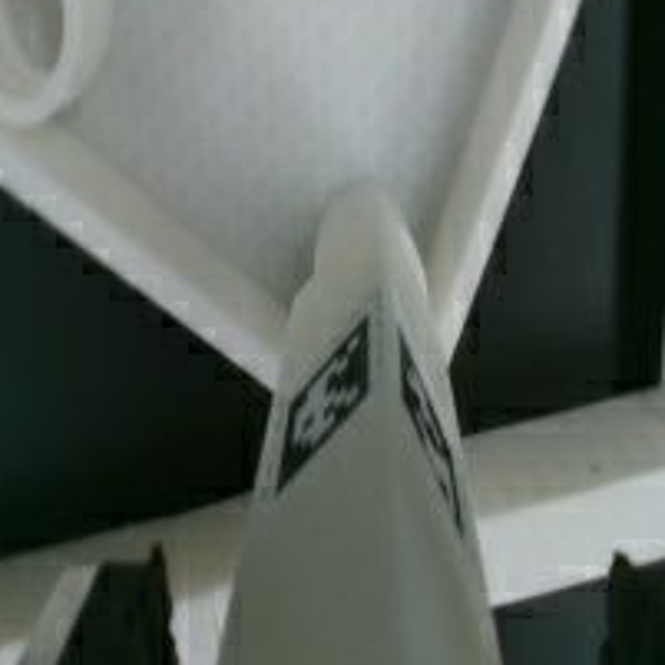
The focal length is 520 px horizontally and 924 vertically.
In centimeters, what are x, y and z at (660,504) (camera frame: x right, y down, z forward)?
(10.9, 3.2, 17.1)

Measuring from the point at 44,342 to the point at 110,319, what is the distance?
2.2 centimetres

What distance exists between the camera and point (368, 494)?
0.254 feet

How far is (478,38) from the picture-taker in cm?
16.4

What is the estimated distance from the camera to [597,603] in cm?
21.7

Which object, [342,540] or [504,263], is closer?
[342,540]

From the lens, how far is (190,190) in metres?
0.17

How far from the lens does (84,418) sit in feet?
0.60

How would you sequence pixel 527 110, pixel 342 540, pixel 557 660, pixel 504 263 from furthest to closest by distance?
1. pixel 557 660
2. pixel 504 263
3. pixel 527 110
4. pixel 342 540

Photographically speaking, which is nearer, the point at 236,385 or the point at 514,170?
the point at 514,170

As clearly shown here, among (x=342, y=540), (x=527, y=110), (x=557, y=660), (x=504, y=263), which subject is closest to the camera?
(x=342, y=540)

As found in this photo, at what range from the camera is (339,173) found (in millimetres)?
170

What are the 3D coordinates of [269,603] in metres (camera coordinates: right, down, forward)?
(-0.009, 0.023, 0.079)

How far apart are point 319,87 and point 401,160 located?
3.0 cm

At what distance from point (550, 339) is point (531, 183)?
0.114 feet

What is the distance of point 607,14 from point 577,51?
0.01 metres

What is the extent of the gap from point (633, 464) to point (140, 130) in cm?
17.2

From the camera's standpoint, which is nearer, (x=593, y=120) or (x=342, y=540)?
(x=342, y=540)

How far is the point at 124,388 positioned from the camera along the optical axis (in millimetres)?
183

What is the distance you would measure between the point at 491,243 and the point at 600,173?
4.6 centimetres

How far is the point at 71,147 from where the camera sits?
163 millimetres

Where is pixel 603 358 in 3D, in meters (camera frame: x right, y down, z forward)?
(0.101, 0.006, 0.192)

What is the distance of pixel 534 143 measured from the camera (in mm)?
174
